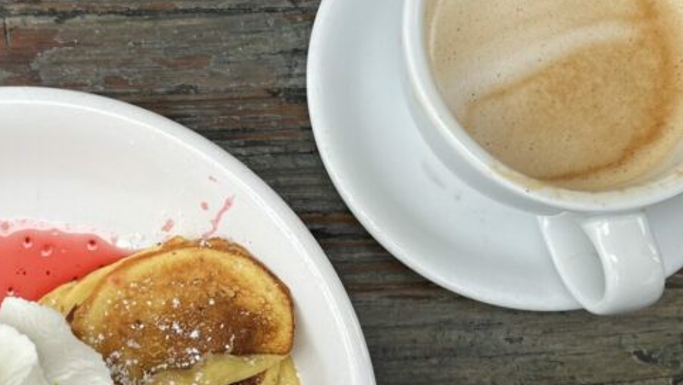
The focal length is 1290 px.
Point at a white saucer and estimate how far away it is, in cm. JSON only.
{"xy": [411, 168], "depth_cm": 40.3}
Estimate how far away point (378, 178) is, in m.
0.40
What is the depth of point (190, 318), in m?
0.40
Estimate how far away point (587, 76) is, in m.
0.39
